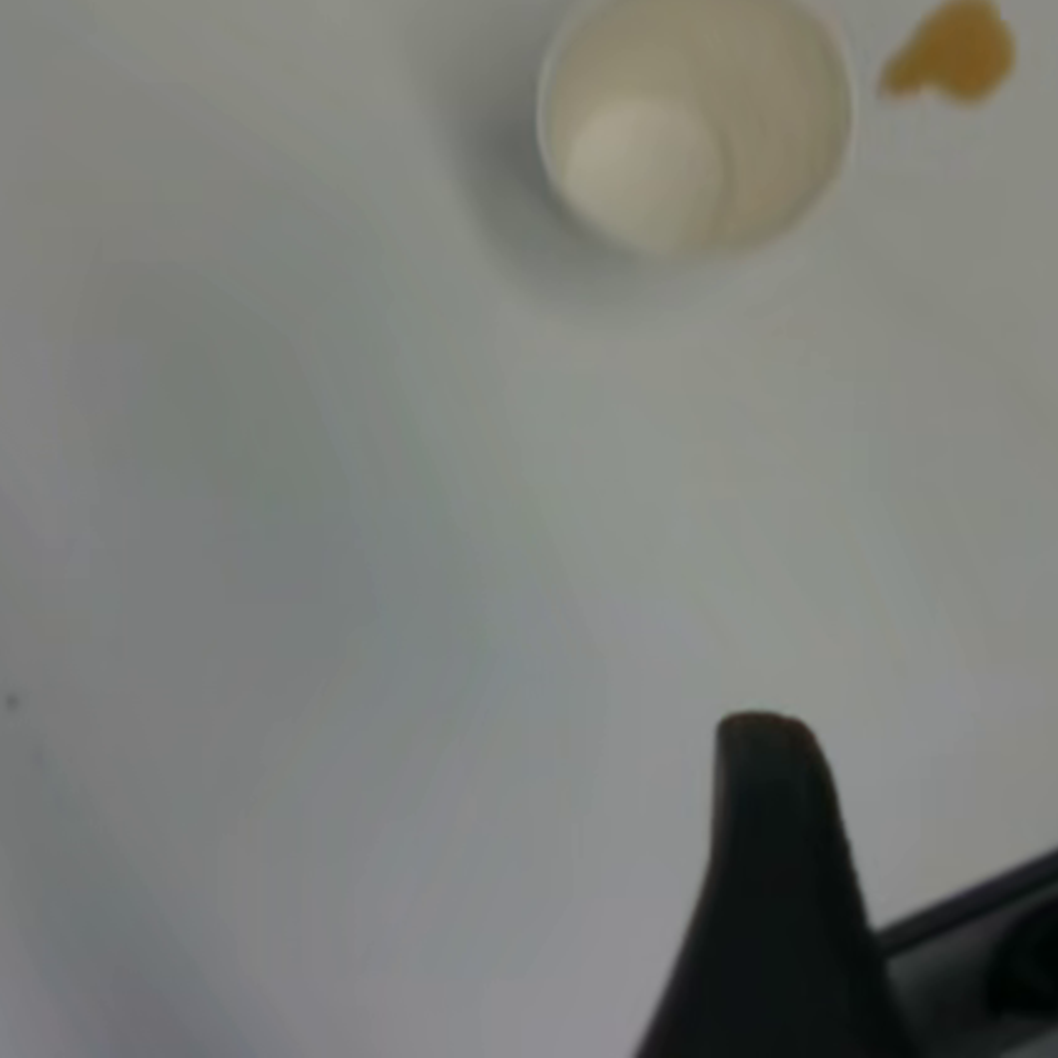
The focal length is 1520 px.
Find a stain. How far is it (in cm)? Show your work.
Position in the image: (951, 51)
Endpoints: (916, 29), (992, 94)
Apparent size = sqrt((992 - 916)^2 + (94 - 29)^2) = 100 px
True size ≈ 3.6 cm
Depth = focal length * true size / apparent size = 1520 * 3.6 / 100 = 54.7 cm
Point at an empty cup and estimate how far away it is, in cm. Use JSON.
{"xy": [689, 113], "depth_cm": 55.0}
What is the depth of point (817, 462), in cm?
55.6
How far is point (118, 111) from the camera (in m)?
0.542
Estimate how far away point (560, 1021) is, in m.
0.550
